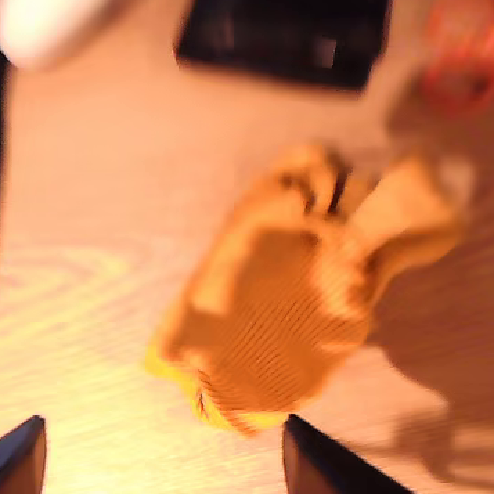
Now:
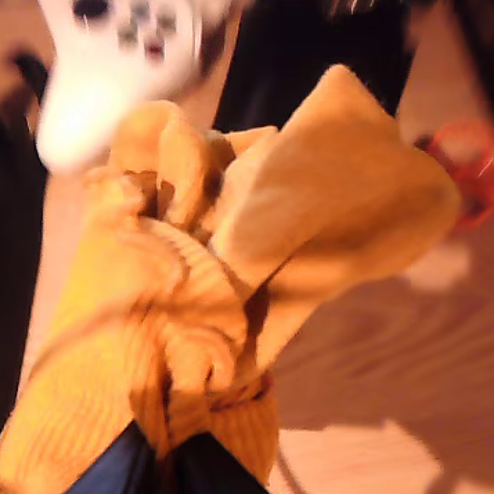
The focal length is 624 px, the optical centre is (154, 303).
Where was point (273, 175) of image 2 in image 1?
moved
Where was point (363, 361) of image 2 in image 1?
hidden
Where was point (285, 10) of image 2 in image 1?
out of view
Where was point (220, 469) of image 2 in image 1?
on the gripper
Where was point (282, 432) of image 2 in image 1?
hidden
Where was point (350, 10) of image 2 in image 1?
out of view
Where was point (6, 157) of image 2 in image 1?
out of view
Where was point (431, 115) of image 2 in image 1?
out of view
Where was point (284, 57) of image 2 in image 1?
out of view
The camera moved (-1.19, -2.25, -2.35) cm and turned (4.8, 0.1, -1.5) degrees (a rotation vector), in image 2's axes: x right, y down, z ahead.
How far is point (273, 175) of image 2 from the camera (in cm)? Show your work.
In image 1: it moved, so can't triangulate
Estimated depth ≈ 12.3 cm
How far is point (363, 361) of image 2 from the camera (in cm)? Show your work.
In image 1: hidden, so can't triangulate
Estimated depth ≈ 30.5 cm
